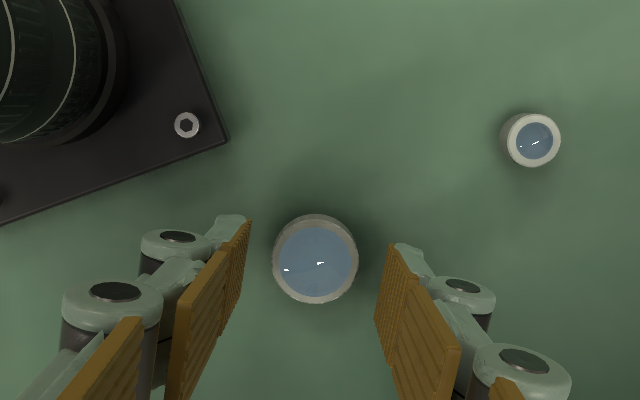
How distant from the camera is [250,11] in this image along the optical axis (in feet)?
0.733

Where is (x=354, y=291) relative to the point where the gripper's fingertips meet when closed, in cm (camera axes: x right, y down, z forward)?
(1.8, 0.8, 4.6)

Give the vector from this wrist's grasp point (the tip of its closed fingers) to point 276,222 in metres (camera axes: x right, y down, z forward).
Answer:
(-0.016, -0.022, 0.041)

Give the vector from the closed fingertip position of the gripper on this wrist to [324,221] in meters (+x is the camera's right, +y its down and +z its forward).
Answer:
(0.004, -0.023, 0.029)

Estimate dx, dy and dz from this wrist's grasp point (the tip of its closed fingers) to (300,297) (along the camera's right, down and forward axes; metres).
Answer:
(-0.006, 0.008, 0.034)

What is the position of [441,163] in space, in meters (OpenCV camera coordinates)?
(0.051, -0.015, 0.234)

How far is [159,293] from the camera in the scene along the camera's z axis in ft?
0.420

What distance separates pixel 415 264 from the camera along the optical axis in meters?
0.191

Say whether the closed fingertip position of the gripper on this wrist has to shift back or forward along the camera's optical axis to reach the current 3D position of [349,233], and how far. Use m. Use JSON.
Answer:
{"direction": "forward", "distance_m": 0.035}

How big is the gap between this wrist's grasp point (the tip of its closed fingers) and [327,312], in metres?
0.052

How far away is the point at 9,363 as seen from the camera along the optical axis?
9.86 inches

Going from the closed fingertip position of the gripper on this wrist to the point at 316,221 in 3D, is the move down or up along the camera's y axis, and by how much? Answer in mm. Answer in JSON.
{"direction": "up", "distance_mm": 23}

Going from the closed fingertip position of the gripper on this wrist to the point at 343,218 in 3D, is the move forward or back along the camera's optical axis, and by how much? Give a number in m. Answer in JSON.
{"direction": "forward", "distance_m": 0.041}

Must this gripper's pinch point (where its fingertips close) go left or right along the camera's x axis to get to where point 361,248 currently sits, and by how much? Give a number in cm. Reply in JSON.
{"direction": "right", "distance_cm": 2.0}

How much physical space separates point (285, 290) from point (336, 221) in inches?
1.39

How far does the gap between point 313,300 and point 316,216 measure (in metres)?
0.035

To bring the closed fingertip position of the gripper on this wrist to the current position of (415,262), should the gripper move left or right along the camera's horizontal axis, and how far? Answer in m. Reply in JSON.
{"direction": "right", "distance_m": 0.036}

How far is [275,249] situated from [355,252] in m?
0.033

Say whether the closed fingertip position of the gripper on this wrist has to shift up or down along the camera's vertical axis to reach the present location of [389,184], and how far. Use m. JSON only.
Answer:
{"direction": "up", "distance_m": 0.038}

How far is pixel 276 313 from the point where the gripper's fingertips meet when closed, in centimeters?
5.4
